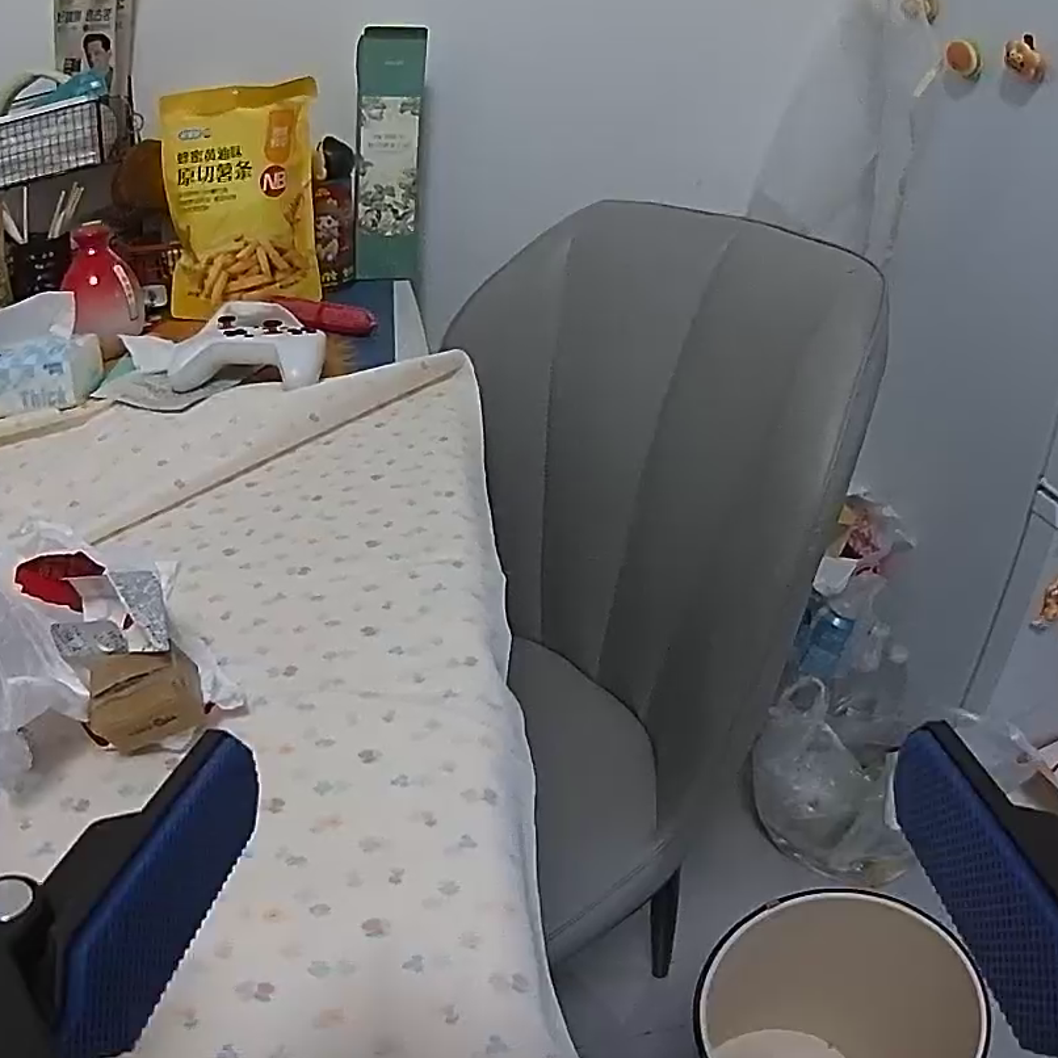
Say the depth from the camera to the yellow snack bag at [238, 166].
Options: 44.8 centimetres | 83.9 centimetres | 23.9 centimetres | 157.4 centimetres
83.9 centimetres
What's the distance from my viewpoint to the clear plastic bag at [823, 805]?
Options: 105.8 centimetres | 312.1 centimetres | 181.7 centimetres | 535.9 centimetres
105.8 centimetres
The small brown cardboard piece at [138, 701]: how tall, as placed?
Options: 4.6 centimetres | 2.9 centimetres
4.6 centimetres
